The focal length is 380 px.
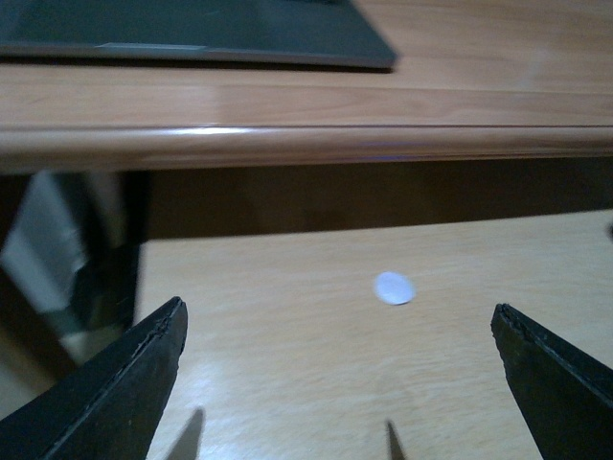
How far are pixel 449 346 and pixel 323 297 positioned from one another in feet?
0.253

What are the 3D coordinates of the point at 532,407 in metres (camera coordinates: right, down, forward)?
(0.052, 0.039, 0.086)

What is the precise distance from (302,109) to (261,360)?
13.3 centimetres

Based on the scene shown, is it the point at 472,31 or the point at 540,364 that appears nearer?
the point at 540,364

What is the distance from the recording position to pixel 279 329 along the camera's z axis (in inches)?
8.17

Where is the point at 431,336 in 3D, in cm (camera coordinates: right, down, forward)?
(7.2, 5.8, 21.9)

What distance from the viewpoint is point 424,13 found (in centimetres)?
33.7

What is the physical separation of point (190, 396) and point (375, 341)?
10.0 centimetres

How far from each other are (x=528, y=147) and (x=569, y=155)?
0.047 meters

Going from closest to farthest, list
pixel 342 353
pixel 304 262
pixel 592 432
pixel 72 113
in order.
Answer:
pixel 592 432 → pixel 72 113 → pixel 342 353 → pixel 304 262

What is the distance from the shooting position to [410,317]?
0.225 meters

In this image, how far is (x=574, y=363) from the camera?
0.249 feet

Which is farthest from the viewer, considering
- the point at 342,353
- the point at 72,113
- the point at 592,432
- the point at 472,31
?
the point at 472,31

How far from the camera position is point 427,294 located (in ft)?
0.782

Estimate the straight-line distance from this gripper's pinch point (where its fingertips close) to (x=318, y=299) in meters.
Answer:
0.123

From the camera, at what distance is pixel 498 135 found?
0.223 meters

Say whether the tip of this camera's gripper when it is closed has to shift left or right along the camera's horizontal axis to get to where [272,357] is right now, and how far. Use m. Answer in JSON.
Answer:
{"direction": "left", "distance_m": 0.026}

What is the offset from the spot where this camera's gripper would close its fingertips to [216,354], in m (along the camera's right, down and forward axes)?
(-0.054, 0.039, 0.091)

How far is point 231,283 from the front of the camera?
0.221 m

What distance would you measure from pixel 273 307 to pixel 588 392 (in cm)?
16.2

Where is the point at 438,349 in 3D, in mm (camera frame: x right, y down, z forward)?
(74, 64, 214)

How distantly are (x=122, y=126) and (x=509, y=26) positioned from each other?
357mm

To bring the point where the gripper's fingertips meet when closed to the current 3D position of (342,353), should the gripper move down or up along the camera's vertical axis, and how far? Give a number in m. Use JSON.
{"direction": "down", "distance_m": 0.041}

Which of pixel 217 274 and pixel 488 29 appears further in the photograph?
pixel 488 29

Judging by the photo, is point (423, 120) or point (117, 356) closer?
point (117, 356)

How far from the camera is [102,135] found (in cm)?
17.4

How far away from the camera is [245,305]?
214mm
